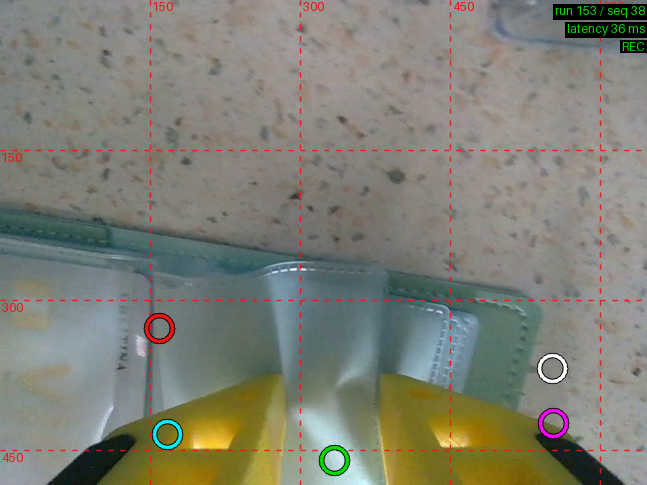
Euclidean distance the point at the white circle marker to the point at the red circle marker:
96 mm
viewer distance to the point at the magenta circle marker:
100 mm
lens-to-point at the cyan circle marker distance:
66 mm
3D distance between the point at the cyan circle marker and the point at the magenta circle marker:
92 mm
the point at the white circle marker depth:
97 mm
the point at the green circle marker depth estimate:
97 mm
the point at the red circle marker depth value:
94 mm
